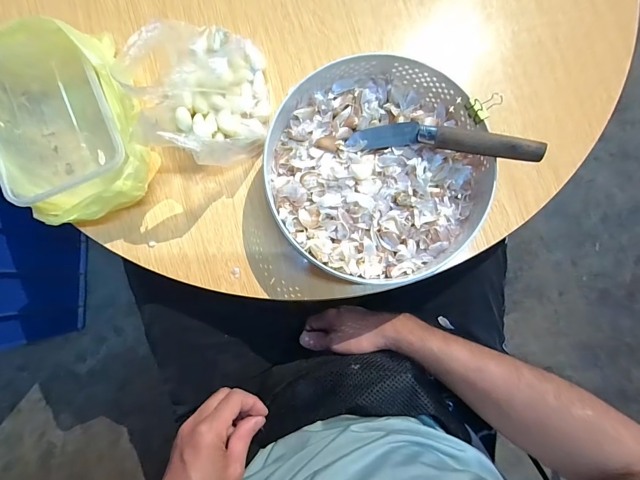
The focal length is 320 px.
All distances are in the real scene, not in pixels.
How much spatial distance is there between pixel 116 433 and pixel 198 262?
30.06 inches

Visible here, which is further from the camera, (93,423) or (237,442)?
(93,423)

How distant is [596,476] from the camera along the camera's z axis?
0.28m

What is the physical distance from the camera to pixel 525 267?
35.42 inches

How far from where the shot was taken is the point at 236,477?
302 mm

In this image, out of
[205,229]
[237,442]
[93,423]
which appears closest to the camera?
[237,442]

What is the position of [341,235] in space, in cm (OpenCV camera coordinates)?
(2.3, -0.5, 33.9)

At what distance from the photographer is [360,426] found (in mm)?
312

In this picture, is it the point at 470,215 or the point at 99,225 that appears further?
the point at 99,225

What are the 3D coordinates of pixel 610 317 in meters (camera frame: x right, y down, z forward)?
(0.840, 0.224, 0.913)

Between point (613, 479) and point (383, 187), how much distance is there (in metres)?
0.33

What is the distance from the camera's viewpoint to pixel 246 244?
1.223ft

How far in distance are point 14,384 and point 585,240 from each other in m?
1.64

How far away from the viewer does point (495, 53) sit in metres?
0.40

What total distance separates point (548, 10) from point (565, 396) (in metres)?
0.46

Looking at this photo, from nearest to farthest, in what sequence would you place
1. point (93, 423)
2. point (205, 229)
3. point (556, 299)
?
point (205, 229) → point (93, 423) → point (556, 299)

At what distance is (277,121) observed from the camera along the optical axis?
32.8 centimetres

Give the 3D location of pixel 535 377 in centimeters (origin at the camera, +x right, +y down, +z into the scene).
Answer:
(20.8, 13.2, 30.4)

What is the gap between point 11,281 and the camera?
643mm

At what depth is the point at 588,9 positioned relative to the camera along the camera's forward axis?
0.40m

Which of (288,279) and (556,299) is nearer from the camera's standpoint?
(288,279)

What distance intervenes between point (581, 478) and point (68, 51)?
25.26 inches

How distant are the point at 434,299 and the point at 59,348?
0.99m
